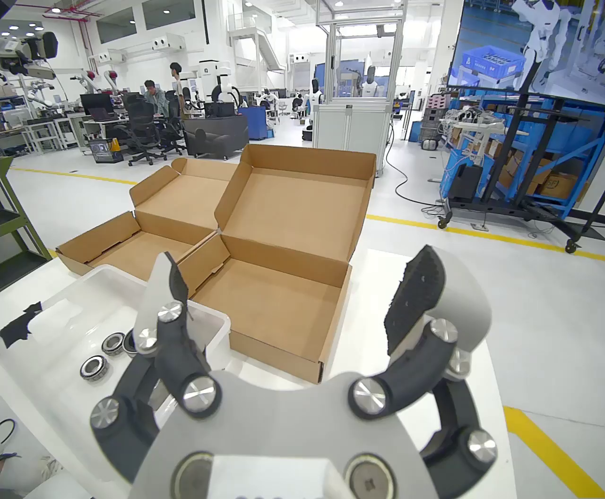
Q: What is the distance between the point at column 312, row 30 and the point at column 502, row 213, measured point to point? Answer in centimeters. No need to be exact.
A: 547 cm or so.
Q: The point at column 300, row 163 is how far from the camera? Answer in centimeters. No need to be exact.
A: Its depth is about 54 cm.
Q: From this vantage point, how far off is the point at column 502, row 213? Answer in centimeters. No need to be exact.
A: Its depth is about 180 cm.
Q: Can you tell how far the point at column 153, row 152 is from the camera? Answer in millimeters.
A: 3594 mm from the camera.
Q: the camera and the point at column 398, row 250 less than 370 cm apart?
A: Yes
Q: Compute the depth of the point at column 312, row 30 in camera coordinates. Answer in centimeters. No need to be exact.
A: Close to 475 cm.
